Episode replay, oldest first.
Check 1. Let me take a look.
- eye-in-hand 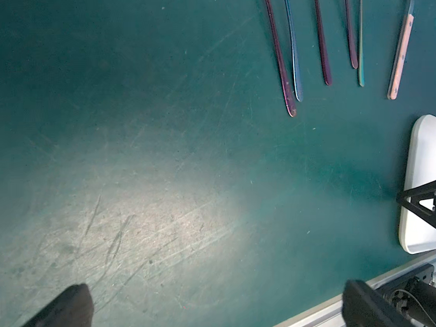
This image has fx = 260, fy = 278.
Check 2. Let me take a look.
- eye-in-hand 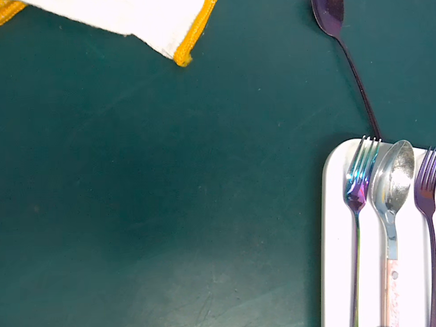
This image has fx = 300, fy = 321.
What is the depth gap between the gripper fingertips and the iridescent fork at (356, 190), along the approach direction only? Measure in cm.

15.3 cm

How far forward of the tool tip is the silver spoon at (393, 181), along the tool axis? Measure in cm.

15.4 cm

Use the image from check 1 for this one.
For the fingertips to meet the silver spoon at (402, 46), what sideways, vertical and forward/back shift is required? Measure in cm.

right 26.6 cm, up 1.7 cm and forward 32.7 cm

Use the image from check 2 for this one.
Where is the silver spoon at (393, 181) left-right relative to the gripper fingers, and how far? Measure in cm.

right 13.9 cm

